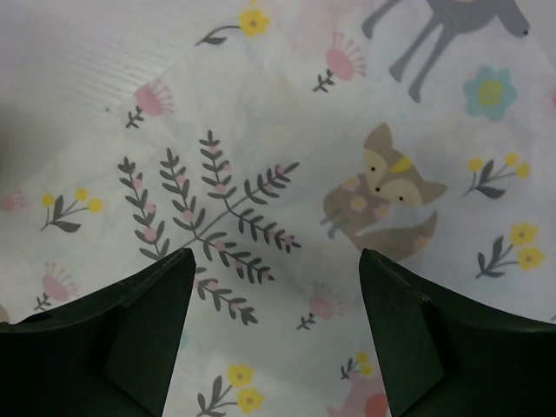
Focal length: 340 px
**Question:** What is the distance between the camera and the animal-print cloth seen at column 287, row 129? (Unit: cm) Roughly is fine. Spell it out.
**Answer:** seventeen centimetres

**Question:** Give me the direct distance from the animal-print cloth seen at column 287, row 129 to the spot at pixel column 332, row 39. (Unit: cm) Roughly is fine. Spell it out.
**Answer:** five centimetres

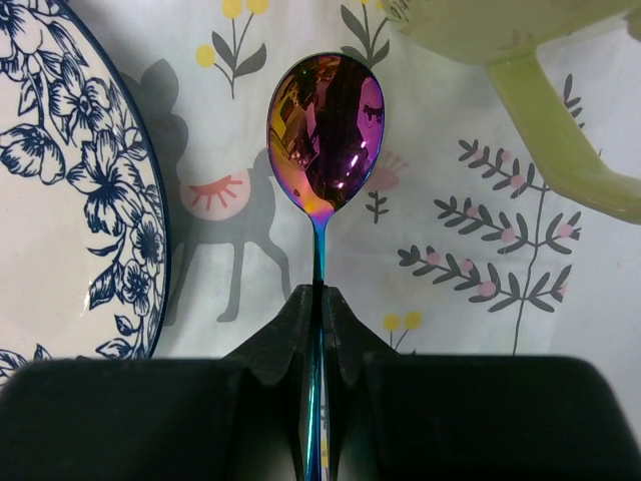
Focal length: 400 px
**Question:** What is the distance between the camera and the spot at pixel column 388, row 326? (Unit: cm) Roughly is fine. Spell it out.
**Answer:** seventeen centimetres

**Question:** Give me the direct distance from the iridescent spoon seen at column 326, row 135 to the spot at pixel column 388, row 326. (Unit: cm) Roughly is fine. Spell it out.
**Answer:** nine centimetres

